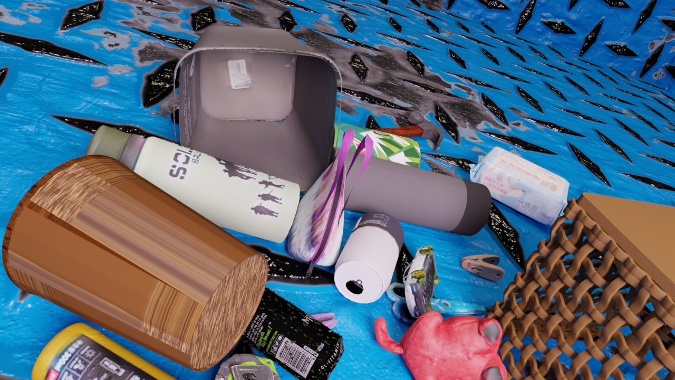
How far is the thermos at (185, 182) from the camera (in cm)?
55.5
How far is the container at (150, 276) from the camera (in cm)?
40.0
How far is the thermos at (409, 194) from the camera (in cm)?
70.8
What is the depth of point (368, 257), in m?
0.544
